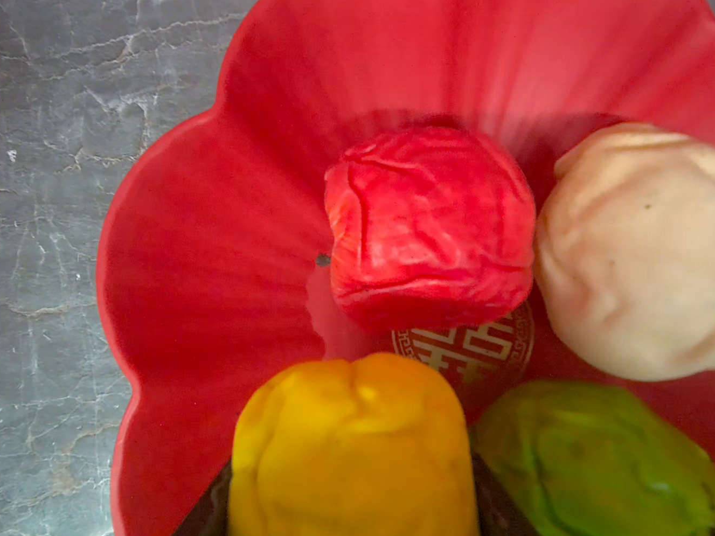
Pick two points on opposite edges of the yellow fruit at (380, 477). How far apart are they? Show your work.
Physical size: about 4.9 cm
Edges: (233, 477), (472, 477)
Size in pixels = 472 - 233 = 239 px
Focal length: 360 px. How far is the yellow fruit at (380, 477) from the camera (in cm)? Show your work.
Depth = focal length * physical size / size in pixels = 360 * 4.9 / 239 = 7.4 cm
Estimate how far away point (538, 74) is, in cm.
13.8
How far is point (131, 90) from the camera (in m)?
0.17
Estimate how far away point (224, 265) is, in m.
0.14
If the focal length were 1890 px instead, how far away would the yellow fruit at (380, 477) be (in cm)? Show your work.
Depth = focal length * physical size / size in pixels = 1890 * 4.9 / 239 = 38.7 cm
